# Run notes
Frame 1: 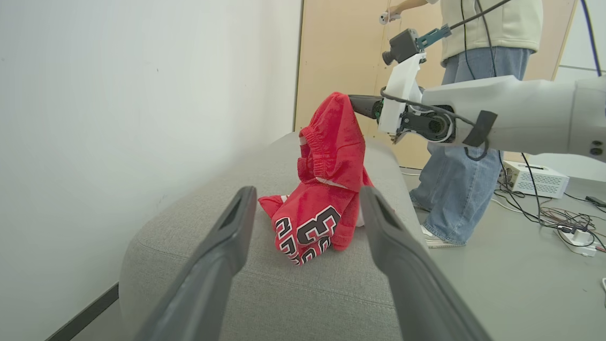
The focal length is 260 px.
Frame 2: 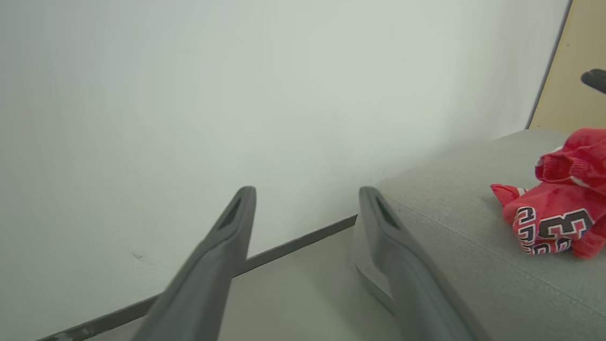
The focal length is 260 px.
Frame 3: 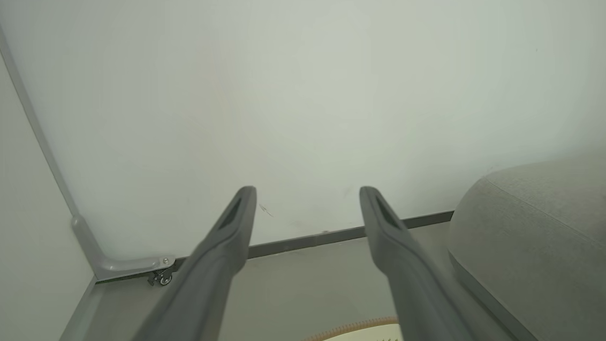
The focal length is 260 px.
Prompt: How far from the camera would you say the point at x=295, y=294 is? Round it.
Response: 76cm

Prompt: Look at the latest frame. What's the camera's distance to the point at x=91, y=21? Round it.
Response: 58cm

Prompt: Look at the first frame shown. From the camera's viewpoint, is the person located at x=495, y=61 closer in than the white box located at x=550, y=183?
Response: Yes

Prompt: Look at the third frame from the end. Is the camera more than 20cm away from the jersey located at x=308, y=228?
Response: Yes

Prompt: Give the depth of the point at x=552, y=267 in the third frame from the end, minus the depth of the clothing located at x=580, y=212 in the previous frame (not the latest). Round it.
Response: 63cm

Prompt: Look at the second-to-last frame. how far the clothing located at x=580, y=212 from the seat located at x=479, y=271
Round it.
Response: 17cm

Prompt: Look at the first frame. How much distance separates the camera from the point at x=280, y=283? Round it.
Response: 41cm

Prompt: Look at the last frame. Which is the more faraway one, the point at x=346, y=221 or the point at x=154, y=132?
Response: The point at x=346, y=221

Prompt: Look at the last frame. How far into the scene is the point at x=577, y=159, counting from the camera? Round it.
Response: 61cm

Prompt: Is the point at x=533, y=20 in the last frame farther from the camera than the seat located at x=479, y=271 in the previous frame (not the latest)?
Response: Yes

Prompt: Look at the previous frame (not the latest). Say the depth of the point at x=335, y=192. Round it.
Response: 95cm

